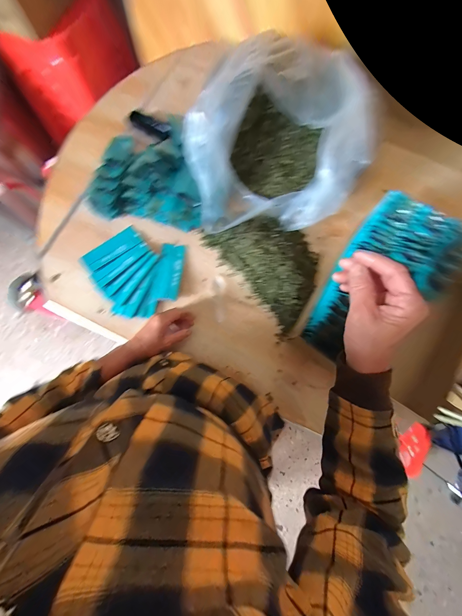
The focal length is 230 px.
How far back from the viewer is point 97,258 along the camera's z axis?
503 millimetres

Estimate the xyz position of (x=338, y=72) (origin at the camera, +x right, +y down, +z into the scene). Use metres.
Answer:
(0.214, -0.468, 0.456)

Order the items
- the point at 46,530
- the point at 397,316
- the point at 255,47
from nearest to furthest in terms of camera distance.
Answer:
the point at 46,530
the point at 397,316
the point at 255,47

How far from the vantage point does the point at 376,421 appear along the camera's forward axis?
24.1cm

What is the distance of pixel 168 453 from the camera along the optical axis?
17.9cm

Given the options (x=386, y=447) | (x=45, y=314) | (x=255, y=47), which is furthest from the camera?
(x=45, y=314)

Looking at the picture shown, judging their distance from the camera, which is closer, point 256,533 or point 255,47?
point 256,533

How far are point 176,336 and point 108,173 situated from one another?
385 millimetres

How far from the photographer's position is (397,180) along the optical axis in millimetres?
580

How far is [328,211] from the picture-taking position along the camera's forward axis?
1.504 ft

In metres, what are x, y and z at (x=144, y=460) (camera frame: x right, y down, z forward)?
(-0.064, 0.113, 0.170)

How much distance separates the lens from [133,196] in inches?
19.95

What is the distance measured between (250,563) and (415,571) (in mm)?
1645

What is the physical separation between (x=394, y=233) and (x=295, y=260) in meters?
0.172

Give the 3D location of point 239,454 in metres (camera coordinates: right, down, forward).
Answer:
(0.008, 0.138, 0.216)

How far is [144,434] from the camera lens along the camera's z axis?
198mm

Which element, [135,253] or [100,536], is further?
[135,253]

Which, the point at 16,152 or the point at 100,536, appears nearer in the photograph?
the point at 100,536

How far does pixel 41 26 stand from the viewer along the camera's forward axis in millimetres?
664

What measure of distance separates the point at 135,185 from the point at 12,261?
4.080ft

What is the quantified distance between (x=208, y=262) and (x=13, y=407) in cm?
39.8

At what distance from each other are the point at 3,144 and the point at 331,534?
133.0 cm

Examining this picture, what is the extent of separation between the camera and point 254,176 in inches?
20.36
